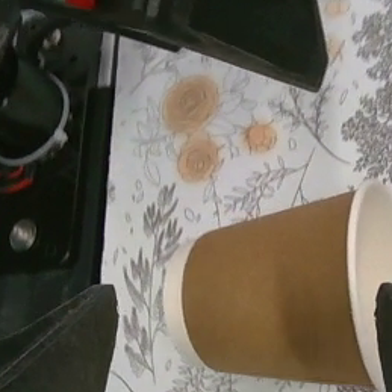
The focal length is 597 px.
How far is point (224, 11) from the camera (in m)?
0.156
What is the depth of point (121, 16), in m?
0.137
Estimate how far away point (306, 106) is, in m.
0.339
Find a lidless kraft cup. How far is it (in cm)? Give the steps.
Position in the image: (272, 308)
Endpoints: (276, 378), (300, 206)
Size in pixels = √((300 − 276)² + (378 − 206)²) = 174 px
Actual size ≈ 6.8 cm
Distance from the camera = focal length × actual size / size in pixels = 597 × 6.8 / 174 = 23.3 cm
